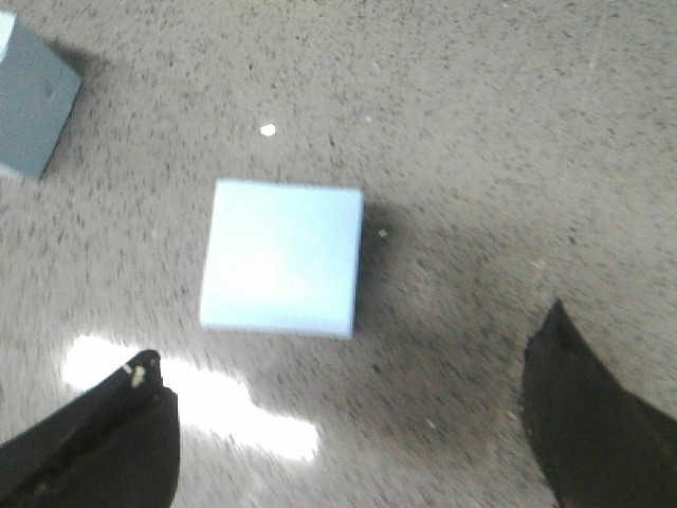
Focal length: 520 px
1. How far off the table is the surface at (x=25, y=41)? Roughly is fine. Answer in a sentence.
Measured up from the table, the surface at (x=25, y=41) is at 2 inches.
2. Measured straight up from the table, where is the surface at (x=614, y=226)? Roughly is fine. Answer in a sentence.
The surface at (x=614, y=226) is 0 inches above the table.
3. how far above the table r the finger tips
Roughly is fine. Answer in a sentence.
The fingertips are 6 inches off the table.
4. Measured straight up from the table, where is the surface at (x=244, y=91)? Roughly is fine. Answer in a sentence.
Relative to the table, the height of the surface at (x=244, y=91) is 0 inches.
